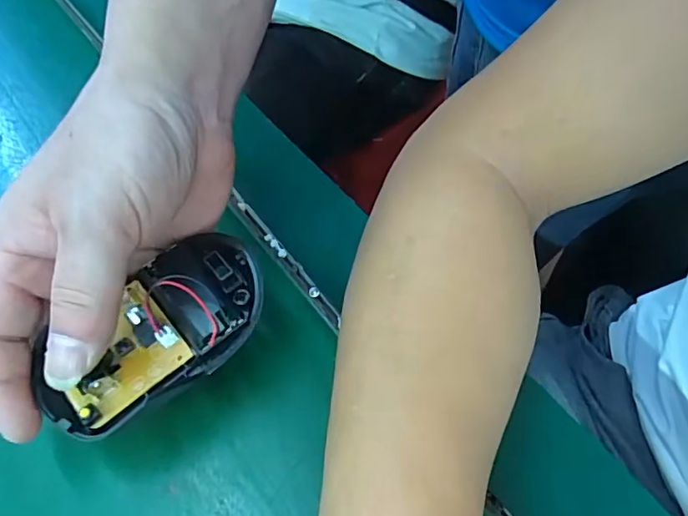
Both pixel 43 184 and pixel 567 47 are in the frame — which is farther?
pixel 567 47

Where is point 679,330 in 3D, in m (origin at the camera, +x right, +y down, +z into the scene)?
(0.229, 0.049, 0.360)

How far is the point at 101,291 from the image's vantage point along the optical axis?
0.18 meters

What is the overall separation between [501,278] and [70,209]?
6.22 inches

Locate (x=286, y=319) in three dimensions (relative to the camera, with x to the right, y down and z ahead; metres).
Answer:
(-0.029, 0.031, 0.266)

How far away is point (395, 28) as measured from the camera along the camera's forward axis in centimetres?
63.7

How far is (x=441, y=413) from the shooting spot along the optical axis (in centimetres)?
18.3

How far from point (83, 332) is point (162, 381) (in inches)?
1.53

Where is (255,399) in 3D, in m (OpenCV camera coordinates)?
(-0.040, 0.065, 0.242)

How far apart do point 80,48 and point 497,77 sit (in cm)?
31.8

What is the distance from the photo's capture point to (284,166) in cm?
31.9

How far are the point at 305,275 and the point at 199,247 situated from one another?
2.70 inches

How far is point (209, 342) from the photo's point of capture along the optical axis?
206 millimetres

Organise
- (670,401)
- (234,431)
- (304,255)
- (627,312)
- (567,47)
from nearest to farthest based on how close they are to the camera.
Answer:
(567,47)
(234,431)
(304,255)
(670,401)
(627,312)

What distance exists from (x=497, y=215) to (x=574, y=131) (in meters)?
0.04

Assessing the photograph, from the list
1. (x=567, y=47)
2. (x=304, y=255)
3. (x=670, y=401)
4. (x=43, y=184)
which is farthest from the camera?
(x=670, y=401)

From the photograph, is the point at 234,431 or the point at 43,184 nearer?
the point at 43,184

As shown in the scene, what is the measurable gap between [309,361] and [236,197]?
0.11m

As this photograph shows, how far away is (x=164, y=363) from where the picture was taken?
0.21 m

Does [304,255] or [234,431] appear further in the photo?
[304,255]

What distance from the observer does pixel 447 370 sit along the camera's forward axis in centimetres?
18.9

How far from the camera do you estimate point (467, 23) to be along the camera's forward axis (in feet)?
1.30

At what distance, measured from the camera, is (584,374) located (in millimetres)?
415
